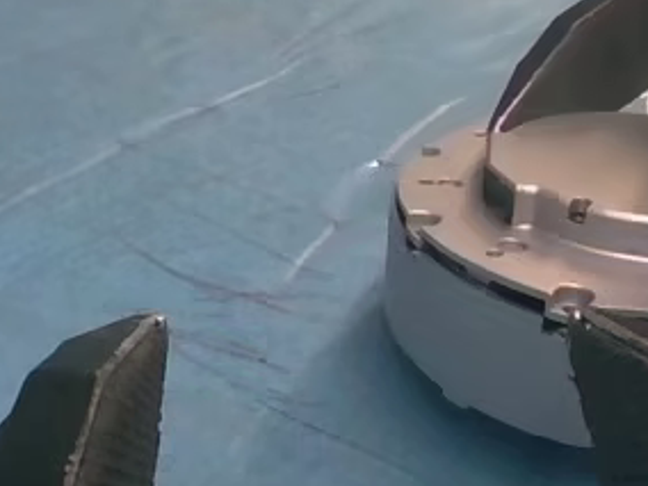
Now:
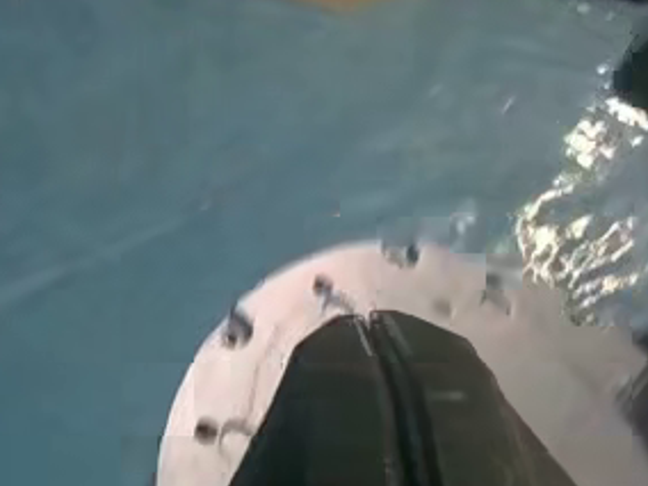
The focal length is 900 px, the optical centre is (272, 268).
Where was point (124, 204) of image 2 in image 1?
[248, 59]
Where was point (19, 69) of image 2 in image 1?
out of view
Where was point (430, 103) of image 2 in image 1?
out of view
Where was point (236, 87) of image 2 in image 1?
out of view
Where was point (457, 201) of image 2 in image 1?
hidden
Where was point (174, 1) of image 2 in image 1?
out of view
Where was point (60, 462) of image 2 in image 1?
[208, 234]
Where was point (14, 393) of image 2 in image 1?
[166, 190]
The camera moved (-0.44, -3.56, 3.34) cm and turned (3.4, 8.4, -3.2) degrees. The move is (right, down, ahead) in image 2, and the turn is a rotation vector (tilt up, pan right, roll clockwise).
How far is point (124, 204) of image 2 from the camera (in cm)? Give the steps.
In image 1: (248, 59)
Lens distortion: small
Corrected for the turn = (248, 59) rotated by (-3.4, -8.4, 3.2) degrees = (126, 107)
Parallax in y = 107 - 204 = -97 px
Pixels from centre = 107 - 268 = -161 px
Depth = (focal length × move down - pixels from centre × move ahead) / parallax = (900 × (-3.56) - (-161) × 3.34) / (-97) = (-3204 - (-537.74)) / (-97) = -2666.26 / (-97) = 27.5 cm
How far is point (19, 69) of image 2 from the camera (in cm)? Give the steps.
In image 1: out of view, so can't triangulate
Depth ≈ 35.5 cm
